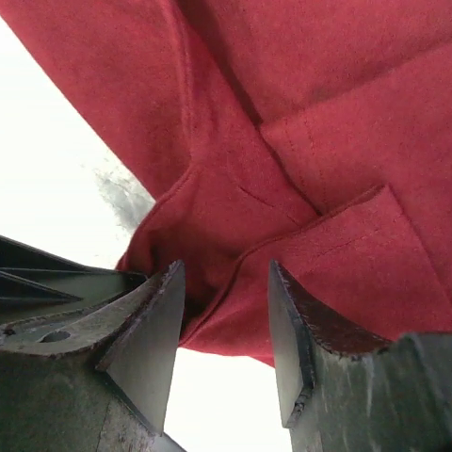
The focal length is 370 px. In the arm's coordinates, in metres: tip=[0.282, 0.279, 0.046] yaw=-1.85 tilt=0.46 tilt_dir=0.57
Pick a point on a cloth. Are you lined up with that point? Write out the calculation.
Cloth: pixel (345, 140)
Going straight down, the gripper lands at: (236, 252)
Offset right in the image: about 0.037 m
Offset up in the image: about 0.051 m
Image right, in the arm's axes = (cos(yaw), sin(yaw)) = (cos(-1.85), sin(-1.85)) = (-0.276, -0.961)
Image up, in the arm's axes = (-sin(yaw), cos(yaw)) = (0.961, -0.276)
Move = offset right * image right + offset up * image up = 0.037 * (-0.276, -0.961) + 0.051 * (0.961, -0.276) = (0.039, -0.050) m
New position = tip + move = (0.282, 0.279) + (0.039, -0.050) = (0.321, 0.229) m
Length of the move = sqrt(0.039^2 + (-0.050)^2) = 0.063 m
Lined up (within 0.02 m)? 0.063 >= 0.02, so no
